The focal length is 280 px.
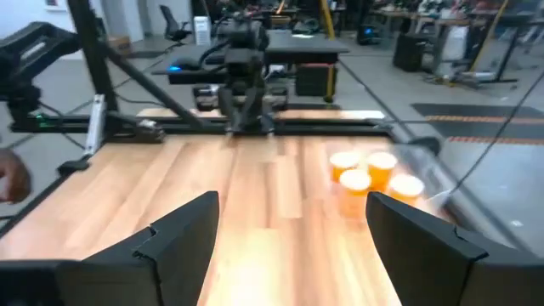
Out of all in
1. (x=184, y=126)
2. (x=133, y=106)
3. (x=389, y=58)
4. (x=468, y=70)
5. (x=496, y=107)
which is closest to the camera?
(x=184, y=126)

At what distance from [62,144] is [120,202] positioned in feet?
1.286

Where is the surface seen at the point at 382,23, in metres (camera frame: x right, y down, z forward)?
(2.162, -2.540, 5.288)

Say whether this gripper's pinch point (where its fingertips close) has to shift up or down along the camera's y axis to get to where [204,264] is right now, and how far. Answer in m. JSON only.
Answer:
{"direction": "down", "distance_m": 0.017}

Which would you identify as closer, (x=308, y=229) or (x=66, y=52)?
(x=308, y=229)

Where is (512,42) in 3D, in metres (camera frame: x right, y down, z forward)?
(3.080, -1.418, 3.463)

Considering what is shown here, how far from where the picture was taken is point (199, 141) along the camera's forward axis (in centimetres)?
70.0

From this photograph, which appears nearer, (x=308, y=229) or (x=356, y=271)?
(x=356, y=271)

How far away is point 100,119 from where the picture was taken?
2.171 ft

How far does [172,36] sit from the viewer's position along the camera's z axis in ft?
17.603

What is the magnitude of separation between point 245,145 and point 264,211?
242mm

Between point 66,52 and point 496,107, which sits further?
point 496,107

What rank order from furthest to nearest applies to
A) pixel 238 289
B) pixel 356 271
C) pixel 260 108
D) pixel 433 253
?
pixel 260 108 → pixel 356 271 → pixel 238 289 → pixel 433 253

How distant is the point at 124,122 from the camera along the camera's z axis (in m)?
0.662

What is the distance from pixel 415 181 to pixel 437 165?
6.6cm

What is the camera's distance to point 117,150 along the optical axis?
25.93 inches

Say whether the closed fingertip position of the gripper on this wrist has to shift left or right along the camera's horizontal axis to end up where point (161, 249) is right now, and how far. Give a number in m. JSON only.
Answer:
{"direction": "left", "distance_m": 0.035}

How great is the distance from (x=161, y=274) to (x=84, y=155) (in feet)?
2.312

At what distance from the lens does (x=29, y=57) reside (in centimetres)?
75.0

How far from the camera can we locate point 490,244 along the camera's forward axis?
0.065m

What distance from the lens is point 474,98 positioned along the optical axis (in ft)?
11.292

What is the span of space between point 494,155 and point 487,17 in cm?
205.9

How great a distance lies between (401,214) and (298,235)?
1.205ft

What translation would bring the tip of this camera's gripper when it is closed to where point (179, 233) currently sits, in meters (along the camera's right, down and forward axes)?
(-0.034, 0.001, -0.040)

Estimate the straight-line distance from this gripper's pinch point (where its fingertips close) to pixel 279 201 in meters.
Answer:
0.401

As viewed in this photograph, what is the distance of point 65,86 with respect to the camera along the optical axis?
377.2 cm

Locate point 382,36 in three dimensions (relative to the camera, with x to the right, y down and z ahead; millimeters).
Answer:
(2246, -2348, 5457)
